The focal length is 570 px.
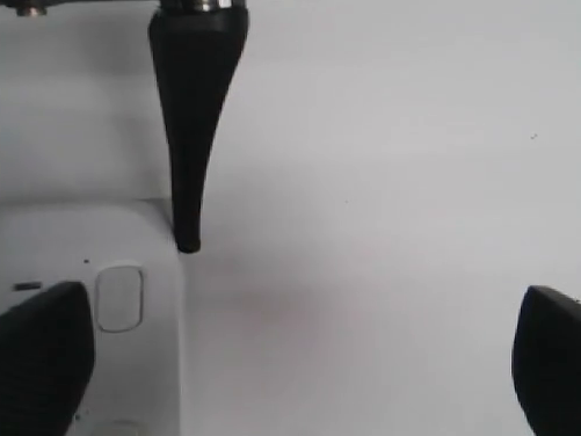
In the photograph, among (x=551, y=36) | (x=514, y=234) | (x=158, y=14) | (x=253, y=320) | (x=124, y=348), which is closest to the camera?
(x=158, y=14)

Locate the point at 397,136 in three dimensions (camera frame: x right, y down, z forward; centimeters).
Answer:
(4.3, -3.3, 22.8)

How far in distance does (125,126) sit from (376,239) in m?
0.104

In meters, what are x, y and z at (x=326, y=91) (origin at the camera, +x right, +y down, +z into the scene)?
(0.015, -0.052, 0.234)

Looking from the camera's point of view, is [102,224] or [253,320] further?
[253,320]

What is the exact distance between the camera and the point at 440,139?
22.9 centimetres

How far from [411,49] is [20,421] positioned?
0.208 meters

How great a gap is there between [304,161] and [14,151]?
0.349ft

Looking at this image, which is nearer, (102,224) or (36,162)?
(102,224)

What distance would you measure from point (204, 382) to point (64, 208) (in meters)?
0.070

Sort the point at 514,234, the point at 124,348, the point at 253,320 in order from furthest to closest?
the point at 514,234, the point at 253,320, the point at 124,348

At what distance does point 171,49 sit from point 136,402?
0.302ft

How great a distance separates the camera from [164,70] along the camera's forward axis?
0.143 meters

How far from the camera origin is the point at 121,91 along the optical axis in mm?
225

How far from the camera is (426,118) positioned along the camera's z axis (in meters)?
0.233

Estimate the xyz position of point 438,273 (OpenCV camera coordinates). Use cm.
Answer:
(5.3, 2.0, 20.7)

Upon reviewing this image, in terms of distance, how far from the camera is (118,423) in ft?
0.498

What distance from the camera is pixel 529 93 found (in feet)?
0.795

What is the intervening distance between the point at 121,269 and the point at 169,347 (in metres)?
0.027

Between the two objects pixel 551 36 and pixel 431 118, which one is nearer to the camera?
pixel 431 118

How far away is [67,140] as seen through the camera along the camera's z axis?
0.214 metres

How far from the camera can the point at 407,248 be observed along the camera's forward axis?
209 mm

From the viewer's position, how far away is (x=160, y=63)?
0.142 m
